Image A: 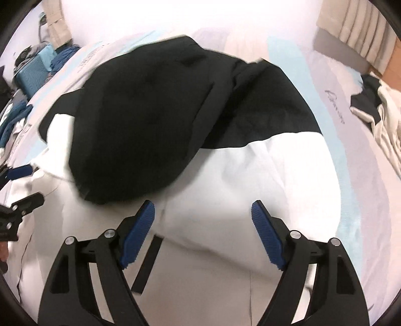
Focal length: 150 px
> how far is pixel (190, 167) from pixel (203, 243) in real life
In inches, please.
It's about 2.9 inches.
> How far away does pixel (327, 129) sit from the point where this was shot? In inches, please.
That's 9.0 inches.
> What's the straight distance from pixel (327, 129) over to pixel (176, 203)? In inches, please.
~12.1 inches
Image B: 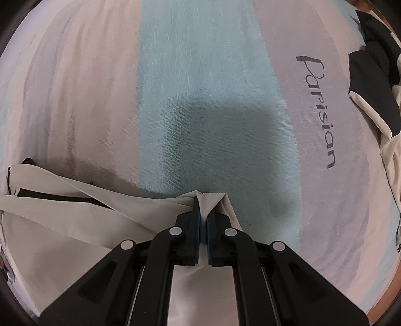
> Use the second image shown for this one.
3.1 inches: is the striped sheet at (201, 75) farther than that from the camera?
yep
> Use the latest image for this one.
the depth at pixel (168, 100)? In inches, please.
The camera is 4.7 inches from pixel (168, 100).
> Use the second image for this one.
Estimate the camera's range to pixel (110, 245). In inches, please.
The camera is 3.9 inches from pixel (110, 245).
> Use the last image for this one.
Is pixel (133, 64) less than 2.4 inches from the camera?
nope
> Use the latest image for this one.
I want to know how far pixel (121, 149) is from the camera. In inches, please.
About 4.7 inches.
